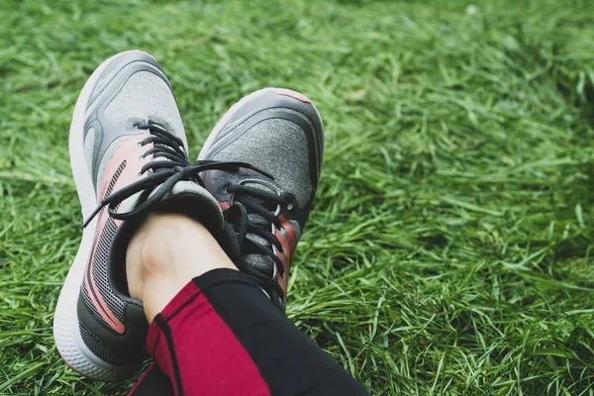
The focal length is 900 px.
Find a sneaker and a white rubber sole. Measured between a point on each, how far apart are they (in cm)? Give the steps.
Sneaker: pixel (116, 205), depth ≈ 65.7 cm
White rubber sole: pixel (77, 267), depth ≈ 72.1 cm
Difference across the image ≈ 6.7 cm
Depth difference = 72.1 − 65.7 = 6.4 cm
Total distance = √(difference across the image² + depth difference²) = √(6.7² + 6.4²) = 9.3 cm
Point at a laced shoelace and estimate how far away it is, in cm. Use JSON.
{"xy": [160, 173], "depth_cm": 65.4}
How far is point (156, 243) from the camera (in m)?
0.62
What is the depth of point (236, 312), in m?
0.57
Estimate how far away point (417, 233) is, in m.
0.88
